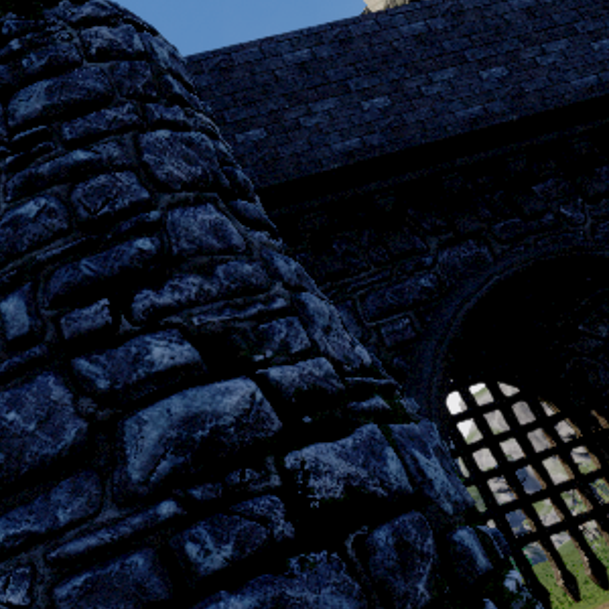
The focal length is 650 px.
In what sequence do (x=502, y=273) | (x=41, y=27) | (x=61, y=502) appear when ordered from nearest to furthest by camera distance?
(x=61, y=502)
(x=41, y=27)
(x=502, y=273)

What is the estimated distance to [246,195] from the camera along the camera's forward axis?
5412 millimetres

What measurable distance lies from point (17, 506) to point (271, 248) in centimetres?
255

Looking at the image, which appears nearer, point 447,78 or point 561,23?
point 447,78

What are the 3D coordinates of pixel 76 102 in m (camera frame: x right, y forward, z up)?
(-1.86, 4.99, 1.65)

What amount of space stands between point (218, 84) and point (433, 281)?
13.1 ft

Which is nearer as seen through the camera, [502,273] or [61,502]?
[61,502]

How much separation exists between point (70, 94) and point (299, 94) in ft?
15.7

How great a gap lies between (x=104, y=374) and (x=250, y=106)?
625cm

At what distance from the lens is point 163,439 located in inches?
136

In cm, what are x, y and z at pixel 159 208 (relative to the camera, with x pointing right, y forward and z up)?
(-106, 458, 70)

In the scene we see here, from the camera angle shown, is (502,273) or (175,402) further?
(502,273)

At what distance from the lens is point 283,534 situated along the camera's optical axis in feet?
10.9

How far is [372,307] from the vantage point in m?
8.62

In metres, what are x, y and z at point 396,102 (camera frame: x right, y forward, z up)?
(1.21, 9.53, 2.85)

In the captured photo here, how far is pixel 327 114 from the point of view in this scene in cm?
922

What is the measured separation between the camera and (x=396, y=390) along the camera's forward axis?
4.71 m

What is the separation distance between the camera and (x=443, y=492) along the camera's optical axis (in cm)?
400

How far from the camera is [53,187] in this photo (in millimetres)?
4512

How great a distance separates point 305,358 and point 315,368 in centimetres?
18

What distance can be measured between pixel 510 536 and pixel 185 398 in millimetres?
8563

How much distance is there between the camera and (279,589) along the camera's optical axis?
3182 millimetres

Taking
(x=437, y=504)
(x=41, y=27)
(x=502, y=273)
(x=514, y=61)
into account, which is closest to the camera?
(x=437, y=504)
